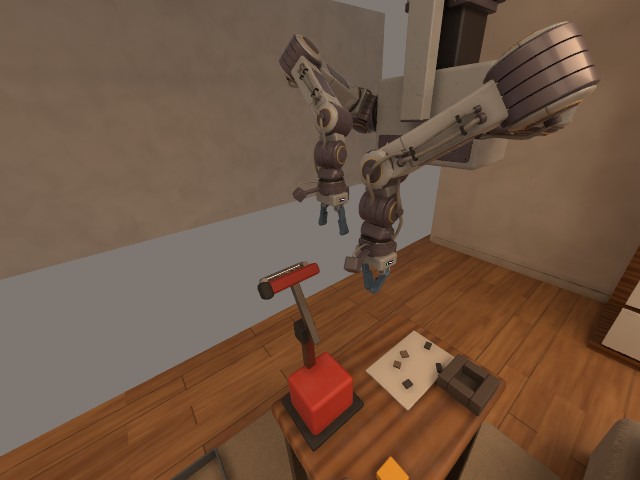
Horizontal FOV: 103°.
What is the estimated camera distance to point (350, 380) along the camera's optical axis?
2.199 feet

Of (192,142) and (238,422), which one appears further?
(192,142)

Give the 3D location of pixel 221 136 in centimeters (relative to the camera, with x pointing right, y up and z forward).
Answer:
(-149.3, 156.9, 387.5)

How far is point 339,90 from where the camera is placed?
69.1 centimetres

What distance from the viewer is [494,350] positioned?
1.77 m

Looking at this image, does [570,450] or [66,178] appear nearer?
[570,450]

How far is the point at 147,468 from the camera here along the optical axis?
1263 mm

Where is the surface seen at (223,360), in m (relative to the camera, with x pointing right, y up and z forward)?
(-0.682, -0.851, 1.806)

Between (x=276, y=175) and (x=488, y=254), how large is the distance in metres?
3.48

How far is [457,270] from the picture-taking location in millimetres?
2651

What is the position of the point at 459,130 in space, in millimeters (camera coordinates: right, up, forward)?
(175, 138, 321)

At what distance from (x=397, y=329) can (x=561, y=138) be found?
2.26 m

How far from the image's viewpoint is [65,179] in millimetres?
3003

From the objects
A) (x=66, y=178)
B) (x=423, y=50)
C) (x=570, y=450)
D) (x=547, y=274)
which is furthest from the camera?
(x=66, y=178)

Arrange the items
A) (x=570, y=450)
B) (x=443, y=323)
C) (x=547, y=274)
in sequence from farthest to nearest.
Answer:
(x=547, y=274) → (x=443, y=323) → (x=570, y=450)

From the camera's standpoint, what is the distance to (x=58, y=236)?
3.13 meters

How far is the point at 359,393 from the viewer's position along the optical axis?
0.76 metres

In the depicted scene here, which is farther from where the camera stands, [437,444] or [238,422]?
[238,422]

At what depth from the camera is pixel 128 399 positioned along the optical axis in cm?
158.5

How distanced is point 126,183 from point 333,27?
4.15 metres

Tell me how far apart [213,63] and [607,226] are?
4626 mm

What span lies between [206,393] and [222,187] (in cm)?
322.9

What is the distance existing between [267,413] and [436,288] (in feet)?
5.81
